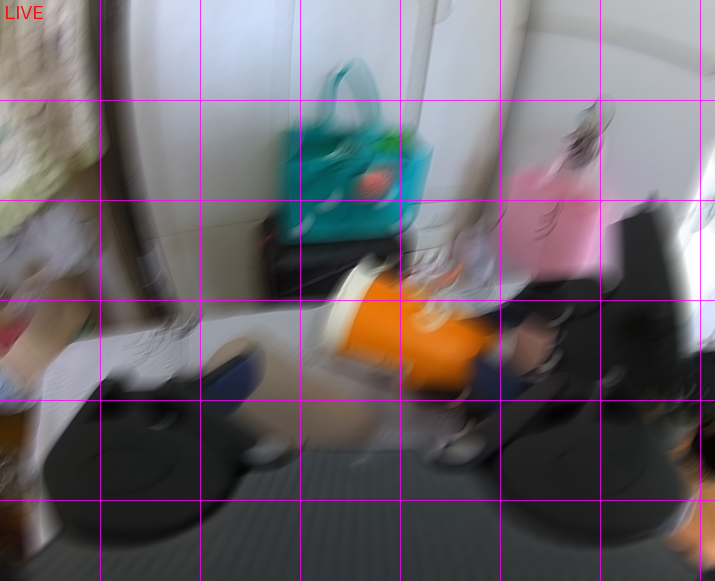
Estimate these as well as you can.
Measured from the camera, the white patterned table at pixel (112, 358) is 0.230 metres away.
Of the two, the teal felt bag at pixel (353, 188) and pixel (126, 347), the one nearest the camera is pixel (126, 347).
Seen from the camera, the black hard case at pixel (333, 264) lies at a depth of 0.695 metres.
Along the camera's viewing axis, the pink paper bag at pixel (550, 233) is 0.753 metres out.
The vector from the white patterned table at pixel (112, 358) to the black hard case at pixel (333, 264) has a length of 0.503 metres.
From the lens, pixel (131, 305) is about 0.870 metres away.
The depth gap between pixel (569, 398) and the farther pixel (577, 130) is 0.549 metres.
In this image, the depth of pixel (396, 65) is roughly 0.676 metres.
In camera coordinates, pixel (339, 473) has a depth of 0.053 metres.
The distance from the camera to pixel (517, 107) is 0.861 metres.
